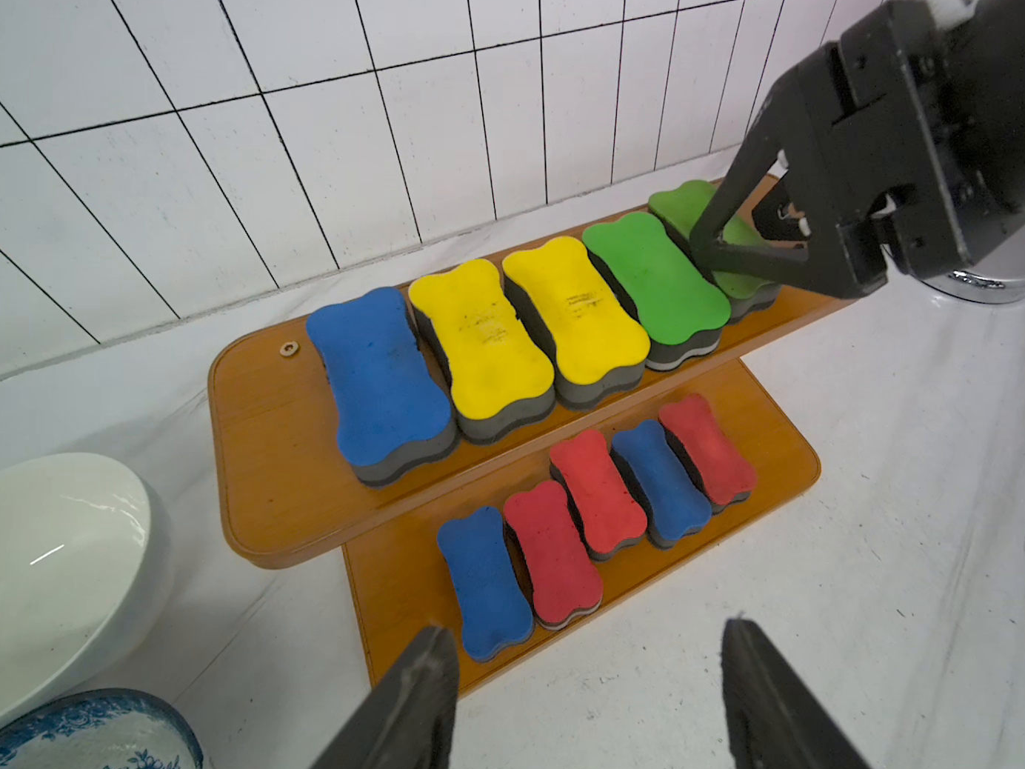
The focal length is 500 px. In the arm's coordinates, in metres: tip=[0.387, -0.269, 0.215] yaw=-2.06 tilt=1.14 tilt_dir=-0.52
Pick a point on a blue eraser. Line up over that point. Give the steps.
Blue eraser: pixel (498, 624)
Where the gripper would land: (554, 729)
Offset right in the image ≈ -0.030 m
Offset up in the image ≈ 0.039 m
Image right, in the arm's axes = (cos(yaw), sin(yaw)) = (cos(-2.06), sin(-2.06)) = (-0.470, -0.883)
Image up, in the arm's axes = (-sin(yaw), cos(yaw)) = (0.883, -0.470)
Move = offset right × image right + offset up × image up = -0.030 × (-0.470, -0.883) + 0.039 × (0.883, -0.470) = (0.049, 0.008) m
New position = tip + move = (0.387, -0.269) + (0.049, 0.008) = (0.436, -0.261) m
Distance to move = √(0.049² + 0.008²) = 0.050 m
Lined up before the move (within 0.02 m)? 0.050 ≥ 0.02, so no
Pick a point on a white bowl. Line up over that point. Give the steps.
White bowl: pixel (19, 590)
Where the gripper would land: (554, 729)
Offset right in the image ≈ -0.284 m
Offset up in the image ≈ 0.056 m
Image right, in the arm's axes = (cos(yaw), sin(yaw)) = (cos(-2.06), sin(-2.06)) = (-0.470, -0.883)
Image up, in the arm's axes = (-sin(yaw), cos(yaw)) = (0.883, -0.470)
Move = offset right × image right + offset up × image up = -0.284 × (-0.470, -0.883) + 0.056 × (0.883, -0.470) = (0.183, 0.224) m
New position = tip + move = (0.387, -0.269) + (0.183, 0.224) = (0.570, -0.045) m
Distance to move = √(0.183² + 0.224²) = 0.289 m
Lined up before the move (within 0.02 m)? 0.289 ≥ 0.02, so no
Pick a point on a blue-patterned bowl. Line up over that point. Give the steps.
Blue-patterned bowl: pixel (103, 744)
Where the gripper would land: (554, 729)
Offset right in the image ≈ -0.199 m
Offset up in the image ≈ -0.006 m
Image right, in the arm's axes = (cos(yaw), sin(yaw)) = (cos(-2.06), sin(-2.06)) = (-0.470, -0.883)
Image up, in the arm's axes = (-sin(yaw), cos(yaw)) = (0.883, -0.470)
Move = offset right × image right + offset up × image up = -0.199 × (-0.470, -0.883) + (-0.006) × (0.883, -0.470) = (0.088, 0.179) m
New position = tip + move = (0.387, -0.269) + (0.088, 0.179) = (0.475, -0.090) m
Distance to move = √(0.088² + 0.179²) = 0.199 m
Lined up before the move (within 0.02 m)? 0.199 ≥ 0.02, so no
